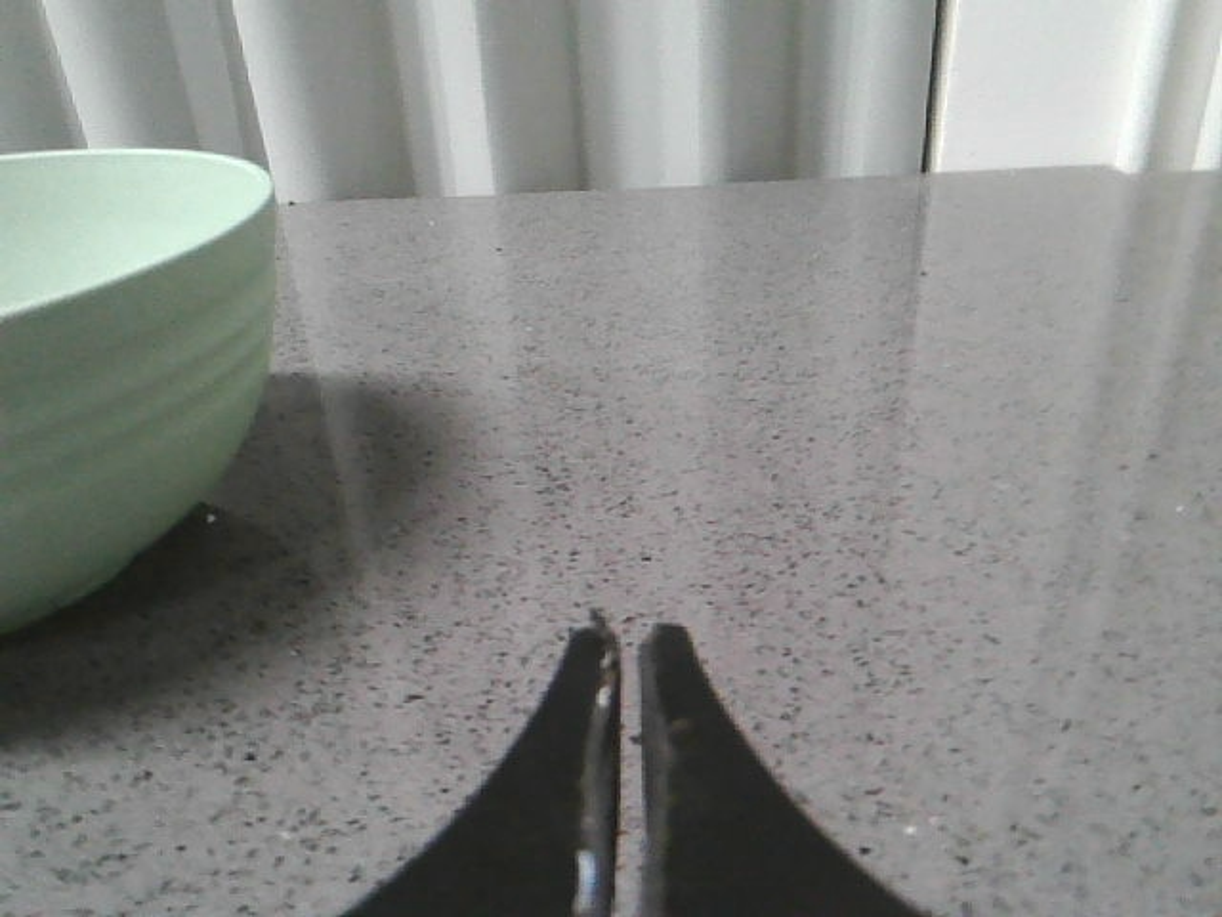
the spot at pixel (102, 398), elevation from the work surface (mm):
71
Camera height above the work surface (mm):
150
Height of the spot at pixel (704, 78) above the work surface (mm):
65
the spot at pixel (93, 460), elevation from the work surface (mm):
58
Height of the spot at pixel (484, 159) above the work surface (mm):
21
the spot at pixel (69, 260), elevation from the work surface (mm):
61
